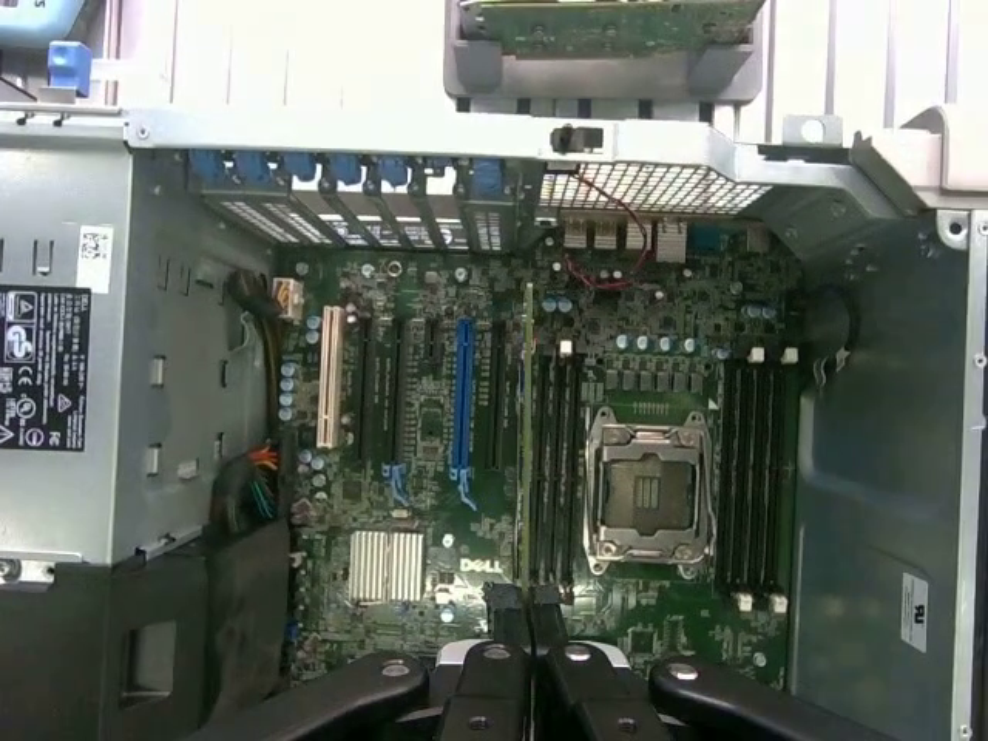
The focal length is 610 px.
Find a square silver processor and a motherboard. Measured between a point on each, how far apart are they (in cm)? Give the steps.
Square silver processor: pixel (650, 508), depth ≈ 37.0 cm
Motherboard: pixel (564, 412), depth ≈ 37.4 cm
Offset in the image plane ≈ 7.8 cm
Depth offset = 37.4 - 37.0 = 0.4 cm
Total distance = √(offset in the image plane² + depth offset²) = √(7.8² + 0.4²) = 7.8 cm
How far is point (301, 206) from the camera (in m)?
0.29
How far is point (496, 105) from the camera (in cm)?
39.8
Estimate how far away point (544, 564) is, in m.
0.37
